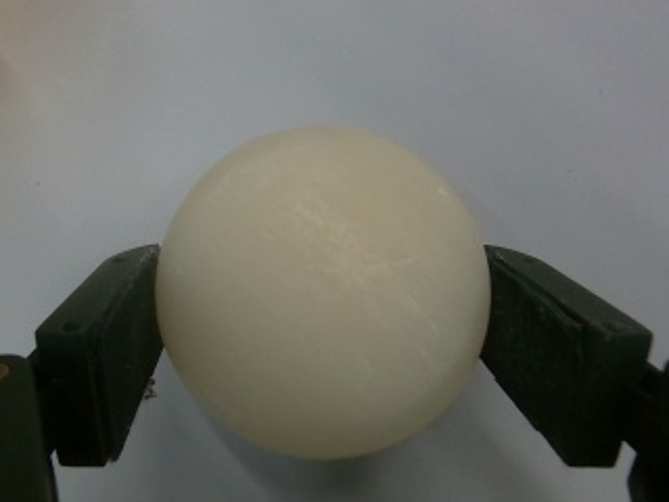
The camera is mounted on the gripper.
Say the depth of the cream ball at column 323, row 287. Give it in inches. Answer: Its depth is about 3.0 in.
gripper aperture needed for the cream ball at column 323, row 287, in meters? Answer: About 0.059 m.
